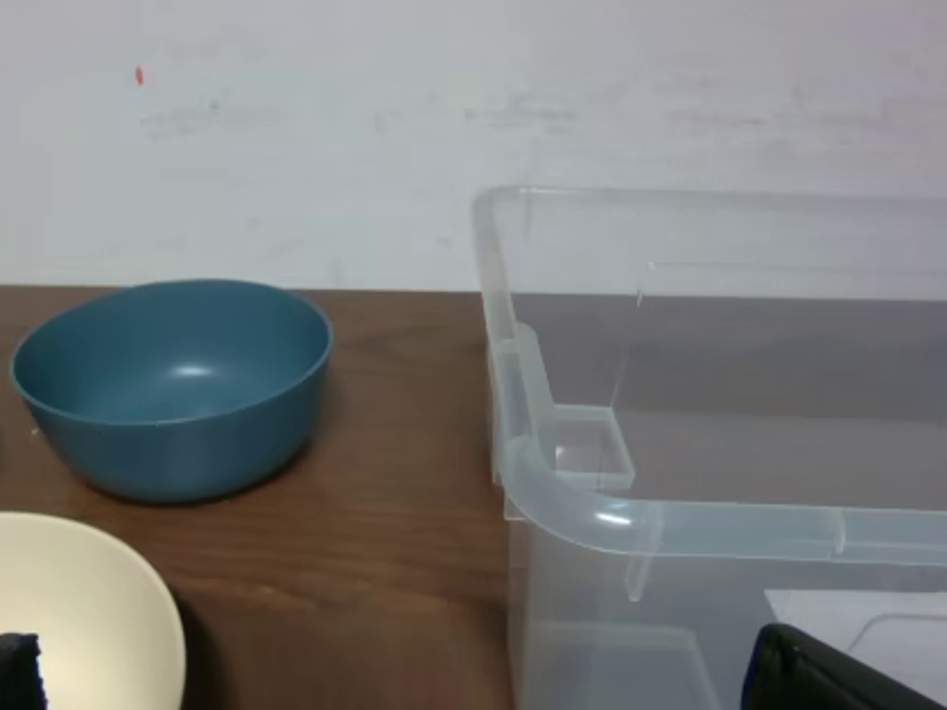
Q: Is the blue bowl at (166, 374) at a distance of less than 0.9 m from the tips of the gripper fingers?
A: Yes.
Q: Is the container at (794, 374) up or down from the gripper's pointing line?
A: Down.
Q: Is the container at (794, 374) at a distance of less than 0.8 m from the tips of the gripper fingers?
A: Yes.
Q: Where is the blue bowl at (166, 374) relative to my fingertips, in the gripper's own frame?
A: Left: 0.137 m; down: 0.114 m; forward: 0.359 m.
